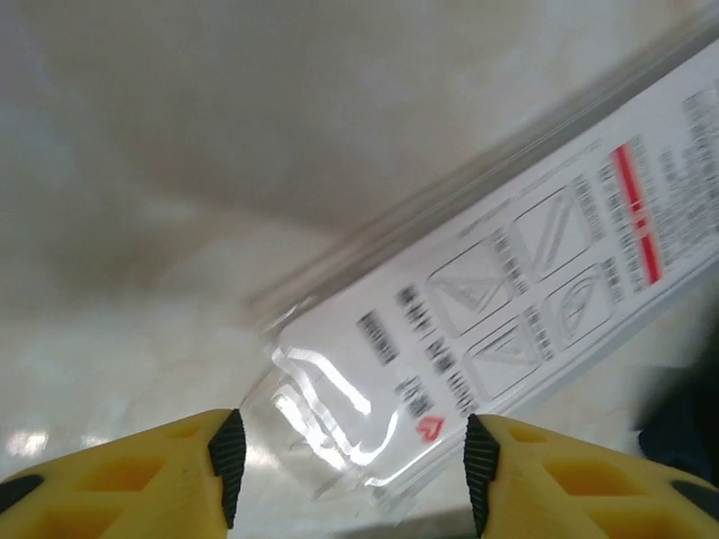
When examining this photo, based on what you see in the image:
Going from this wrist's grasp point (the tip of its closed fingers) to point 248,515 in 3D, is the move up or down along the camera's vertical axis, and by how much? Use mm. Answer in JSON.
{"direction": "down", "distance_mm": 43}

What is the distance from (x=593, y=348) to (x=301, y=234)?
123 millimetres

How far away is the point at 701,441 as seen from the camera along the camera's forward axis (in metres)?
0.171

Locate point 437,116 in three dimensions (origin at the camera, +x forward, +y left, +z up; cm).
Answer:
(13.0, -2.5, 4.6)

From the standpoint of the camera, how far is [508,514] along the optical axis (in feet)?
0.233

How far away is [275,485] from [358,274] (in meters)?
0.073

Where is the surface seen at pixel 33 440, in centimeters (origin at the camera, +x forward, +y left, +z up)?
(11.5, 8.4, -4.4)

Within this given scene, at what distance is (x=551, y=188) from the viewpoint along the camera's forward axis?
148 mm

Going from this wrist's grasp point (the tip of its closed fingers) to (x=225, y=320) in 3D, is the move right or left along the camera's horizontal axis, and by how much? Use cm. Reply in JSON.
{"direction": "left", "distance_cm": 3.6}

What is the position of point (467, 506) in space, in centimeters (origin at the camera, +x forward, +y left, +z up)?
(16.8, -4.4, -9.0)

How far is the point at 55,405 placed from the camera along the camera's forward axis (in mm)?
115

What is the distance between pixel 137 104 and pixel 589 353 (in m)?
0.173

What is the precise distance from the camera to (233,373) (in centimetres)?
12.8

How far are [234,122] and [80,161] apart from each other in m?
0.038

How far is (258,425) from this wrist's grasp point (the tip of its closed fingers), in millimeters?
51

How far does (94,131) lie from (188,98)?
23 millimetres

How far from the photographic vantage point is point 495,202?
5.60 inches

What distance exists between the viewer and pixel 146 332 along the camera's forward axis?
0.118 meters

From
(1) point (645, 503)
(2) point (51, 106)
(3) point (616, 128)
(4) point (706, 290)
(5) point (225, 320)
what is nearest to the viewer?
(1) point (645, 503)

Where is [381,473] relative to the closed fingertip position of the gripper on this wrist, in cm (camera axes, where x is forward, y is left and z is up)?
(5.8, -0.9, -3.5)

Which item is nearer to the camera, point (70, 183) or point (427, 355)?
point (70, 183)

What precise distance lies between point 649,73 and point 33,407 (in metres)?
0.215

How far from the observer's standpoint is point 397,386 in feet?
0.480

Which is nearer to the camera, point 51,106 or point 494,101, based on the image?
point 51,106

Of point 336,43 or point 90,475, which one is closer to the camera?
point 90,475

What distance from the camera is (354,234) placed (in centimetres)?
13.0

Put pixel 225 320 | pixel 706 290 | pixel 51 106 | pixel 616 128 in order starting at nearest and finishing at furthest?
pixel 51 106
pixel 225 320
pixel 616 128
pixel 706 290
